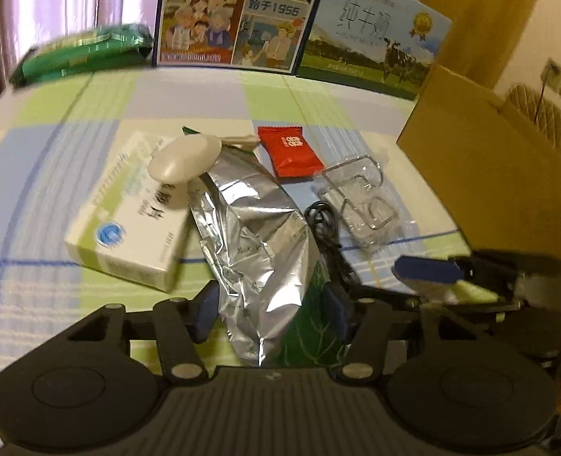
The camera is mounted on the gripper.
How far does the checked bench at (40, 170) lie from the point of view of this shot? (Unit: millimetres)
Approximately 192 mm.
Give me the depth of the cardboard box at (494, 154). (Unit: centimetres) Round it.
Approximately 23 cm.
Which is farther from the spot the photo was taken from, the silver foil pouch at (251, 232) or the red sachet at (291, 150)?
The red sachet.
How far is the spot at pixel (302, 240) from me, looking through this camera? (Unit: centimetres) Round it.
Approximately 15 cm.
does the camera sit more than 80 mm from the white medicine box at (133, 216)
Yes.
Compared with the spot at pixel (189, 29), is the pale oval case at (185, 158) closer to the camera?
Yes.
